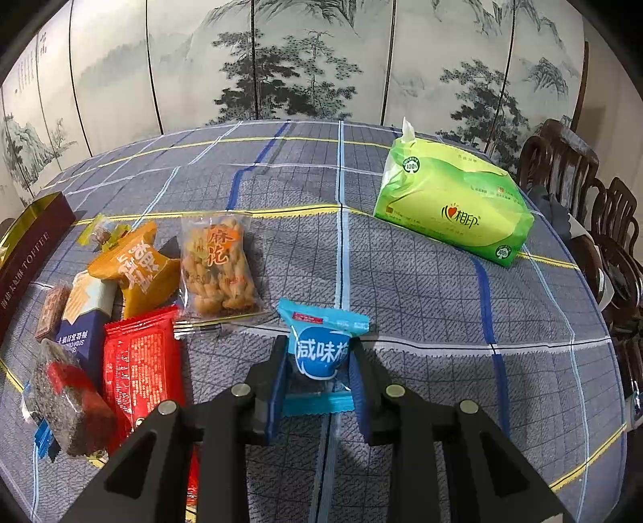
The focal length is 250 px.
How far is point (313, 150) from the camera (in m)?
0.31
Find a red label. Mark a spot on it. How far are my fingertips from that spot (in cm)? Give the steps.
Where the fingertips would meet: pixel (318, 346), depth: about 12.9 cm
Red label: pixel (297, 316), depth: about 11.4 cm
Forward = object depth - fingertip depth = 11.4 - 12.9 = -1.5 cm
Right of the fingertips: about -1.0 cm
Down from the fingertips: about -1.9 cm
Straight-line distance = sqrt(forward^2 + right^2 + down^2) = sqrt((-1.5)^2 + (-1.0)^2 + (-1.9)^2) = 2.6 cm
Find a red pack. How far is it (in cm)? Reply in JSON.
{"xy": [141, 367], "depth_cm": 10.0}
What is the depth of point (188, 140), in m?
0.37
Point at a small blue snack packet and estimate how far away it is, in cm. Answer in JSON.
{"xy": [320, 334], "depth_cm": 10.6}
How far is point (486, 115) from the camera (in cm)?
67.7
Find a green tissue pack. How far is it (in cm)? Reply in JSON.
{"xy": [438, 191], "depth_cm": 16.1}
